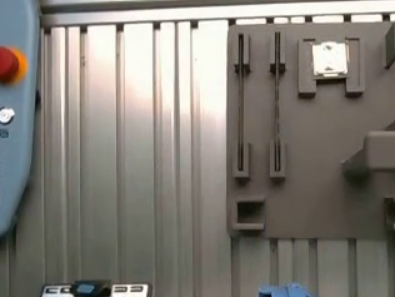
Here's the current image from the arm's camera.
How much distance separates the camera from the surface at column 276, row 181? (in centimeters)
49.4 centimeters
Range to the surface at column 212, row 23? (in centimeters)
53.7 centimeters
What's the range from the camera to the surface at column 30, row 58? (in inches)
20.9 inches
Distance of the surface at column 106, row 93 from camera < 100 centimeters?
yes
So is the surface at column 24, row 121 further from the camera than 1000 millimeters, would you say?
no
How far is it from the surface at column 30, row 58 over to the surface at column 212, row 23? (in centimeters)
18.8 centimeters
